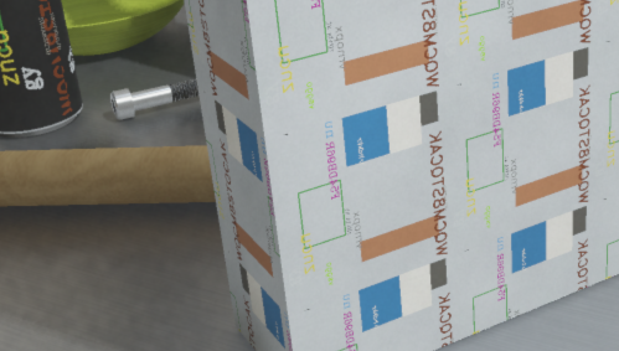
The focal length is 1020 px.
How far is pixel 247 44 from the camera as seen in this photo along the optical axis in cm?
27.0

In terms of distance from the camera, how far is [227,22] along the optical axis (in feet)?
0.92

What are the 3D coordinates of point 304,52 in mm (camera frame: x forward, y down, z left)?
(274, -33, 1)

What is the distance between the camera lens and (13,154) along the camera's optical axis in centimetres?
45.6

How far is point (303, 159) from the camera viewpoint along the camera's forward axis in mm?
287

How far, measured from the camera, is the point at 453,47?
0.30m

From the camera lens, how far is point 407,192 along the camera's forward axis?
30.7 centimetres

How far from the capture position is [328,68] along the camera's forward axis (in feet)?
0.92

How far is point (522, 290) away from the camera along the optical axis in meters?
0.34

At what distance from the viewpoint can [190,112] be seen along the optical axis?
0.55 meters
